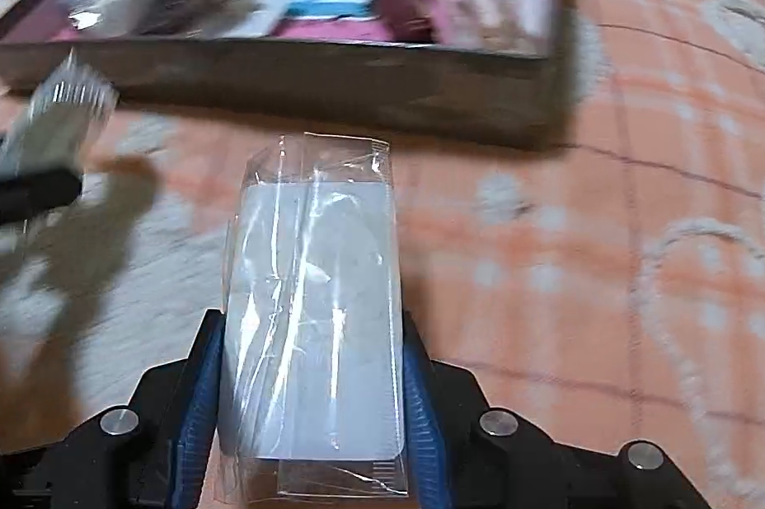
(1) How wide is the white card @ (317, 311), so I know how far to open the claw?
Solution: 38 mm.
